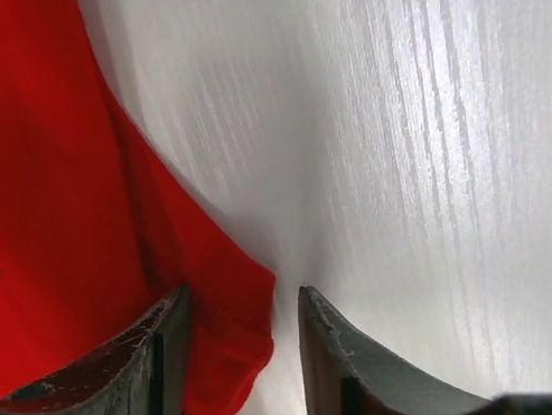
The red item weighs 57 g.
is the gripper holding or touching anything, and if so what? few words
looks like the red cloth
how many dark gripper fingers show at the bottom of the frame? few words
two fingers
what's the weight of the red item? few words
57 g
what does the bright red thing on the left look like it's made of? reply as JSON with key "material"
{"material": "fabric"}
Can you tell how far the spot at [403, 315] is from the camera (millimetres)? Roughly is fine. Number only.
153
